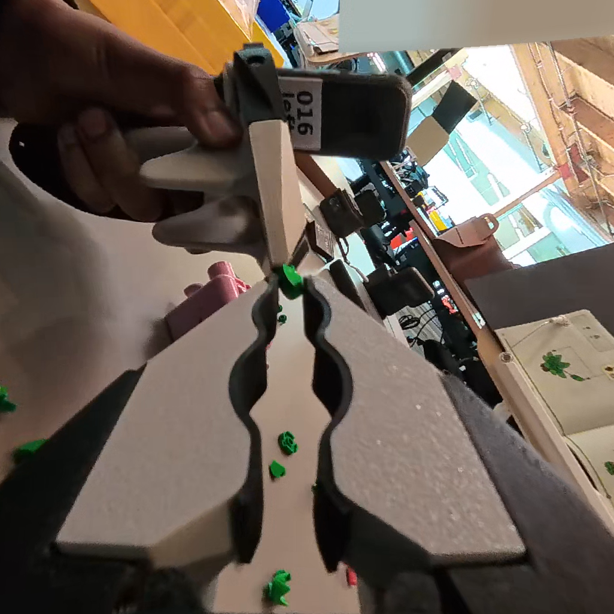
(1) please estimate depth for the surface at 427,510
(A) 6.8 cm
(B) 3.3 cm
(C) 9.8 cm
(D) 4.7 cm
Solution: A
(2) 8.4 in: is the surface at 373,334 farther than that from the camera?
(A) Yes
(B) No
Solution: B
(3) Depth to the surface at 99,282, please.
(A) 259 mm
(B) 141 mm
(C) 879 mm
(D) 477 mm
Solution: A
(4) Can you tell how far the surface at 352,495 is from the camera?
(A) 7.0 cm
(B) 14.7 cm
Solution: A
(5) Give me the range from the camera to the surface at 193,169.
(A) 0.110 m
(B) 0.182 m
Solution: B
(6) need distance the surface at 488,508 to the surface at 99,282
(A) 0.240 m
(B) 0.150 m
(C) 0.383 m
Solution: A
